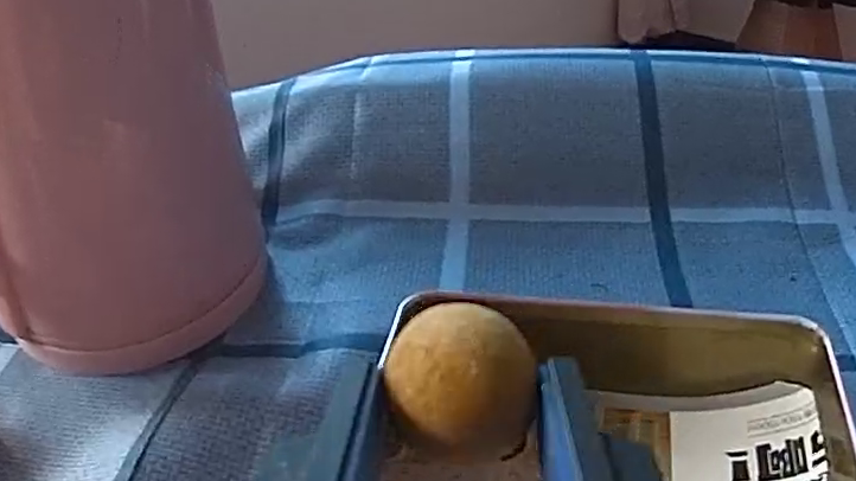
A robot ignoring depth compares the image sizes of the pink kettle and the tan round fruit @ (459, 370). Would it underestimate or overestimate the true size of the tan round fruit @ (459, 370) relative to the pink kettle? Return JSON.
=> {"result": "overestimate"}
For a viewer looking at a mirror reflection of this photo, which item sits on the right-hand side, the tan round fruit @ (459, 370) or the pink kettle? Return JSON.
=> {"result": "the pink kettle"}
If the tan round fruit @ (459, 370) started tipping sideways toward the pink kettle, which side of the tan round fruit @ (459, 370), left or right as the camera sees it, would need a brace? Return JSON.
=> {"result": "left"}
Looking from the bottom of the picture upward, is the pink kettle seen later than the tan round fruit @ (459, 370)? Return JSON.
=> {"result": "yes"}
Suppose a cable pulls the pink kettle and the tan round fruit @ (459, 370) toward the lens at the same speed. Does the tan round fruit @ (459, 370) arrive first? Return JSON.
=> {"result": "yes"}
